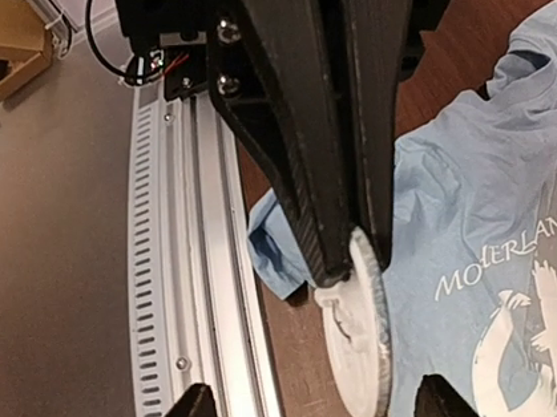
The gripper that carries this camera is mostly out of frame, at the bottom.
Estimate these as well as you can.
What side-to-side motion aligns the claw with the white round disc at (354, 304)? Should be 0.6 cm to the right.
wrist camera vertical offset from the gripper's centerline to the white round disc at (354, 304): Moving 2.9 cm up aligns it.
